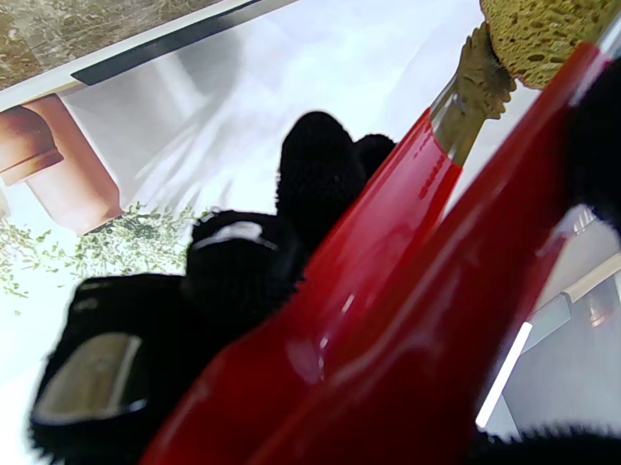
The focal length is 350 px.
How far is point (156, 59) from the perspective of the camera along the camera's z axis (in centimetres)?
45.9

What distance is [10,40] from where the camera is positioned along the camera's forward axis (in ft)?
0.938

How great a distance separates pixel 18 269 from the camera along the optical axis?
1.518 ft

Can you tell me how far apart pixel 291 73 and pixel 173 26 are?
164mm

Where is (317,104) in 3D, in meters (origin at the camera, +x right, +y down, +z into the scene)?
(0.011, -0.190, 0.523)

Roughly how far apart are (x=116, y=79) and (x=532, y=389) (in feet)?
2.742

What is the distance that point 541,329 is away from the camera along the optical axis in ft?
2.015

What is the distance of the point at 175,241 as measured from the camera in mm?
508

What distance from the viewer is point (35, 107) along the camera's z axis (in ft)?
1.438

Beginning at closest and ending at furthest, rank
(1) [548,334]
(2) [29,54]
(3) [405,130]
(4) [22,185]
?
(2) [29,54], (4) [22,185], (3) [405,130], (1) [548,334]

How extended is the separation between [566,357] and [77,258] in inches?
33.04

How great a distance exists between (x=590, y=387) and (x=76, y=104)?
3.312ft

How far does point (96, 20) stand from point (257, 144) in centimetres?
23.5

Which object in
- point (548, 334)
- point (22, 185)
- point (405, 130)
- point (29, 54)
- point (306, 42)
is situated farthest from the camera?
point (548, 334)

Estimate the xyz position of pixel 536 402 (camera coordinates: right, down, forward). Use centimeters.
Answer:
(43.1, 32.5, 64.3)

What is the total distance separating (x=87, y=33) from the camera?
1.074ft

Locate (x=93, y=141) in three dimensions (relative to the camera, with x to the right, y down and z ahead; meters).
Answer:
(-0.271, -0.115, 0.459)

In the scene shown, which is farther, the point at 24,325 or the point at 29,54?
the point at 24,325

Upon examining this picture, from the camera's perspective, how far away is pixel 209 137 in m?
0.494

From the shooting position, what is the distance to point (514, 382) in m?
0.618

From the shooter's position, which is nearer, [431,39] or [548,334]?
[431,39]

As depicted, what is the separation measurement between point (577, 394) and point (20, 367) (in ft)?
3.120
